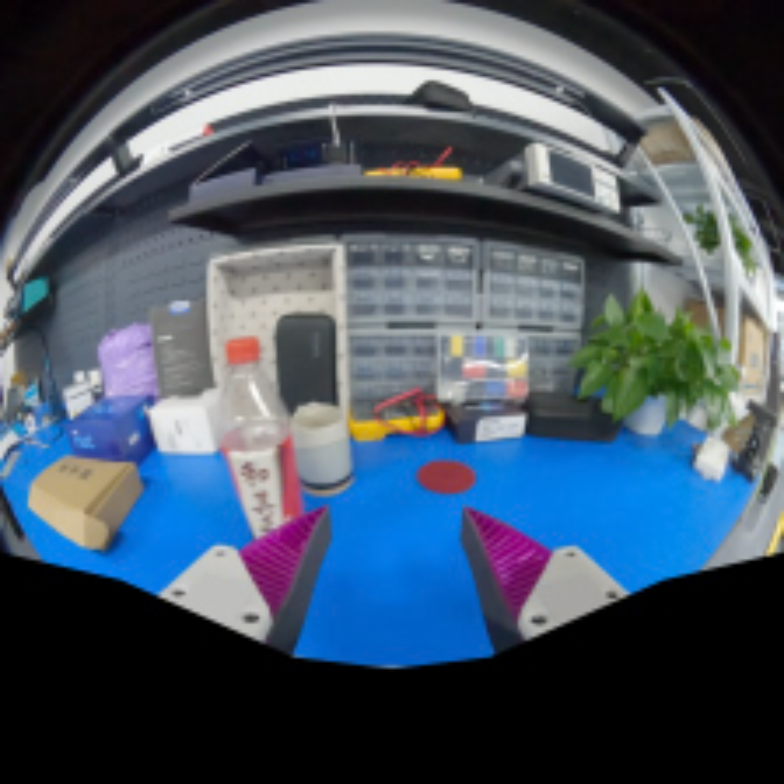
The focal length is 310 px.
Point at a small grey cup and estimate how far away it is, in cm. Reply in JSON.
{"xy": [323, 446], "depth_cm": 37.5}
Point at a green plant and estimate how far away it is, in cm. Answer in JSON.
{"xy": [652, 362], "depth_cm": 39.8}
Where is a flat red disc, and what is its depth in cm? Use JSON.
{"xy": [446, 477], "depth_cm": 43.6}
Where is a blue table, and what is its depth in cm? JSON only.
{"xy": [404, 544], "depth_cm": 31.2}
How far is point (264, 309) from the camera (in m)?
0.545
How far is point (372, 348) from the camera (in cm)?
61.0
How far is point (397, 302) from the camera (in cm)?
58.6
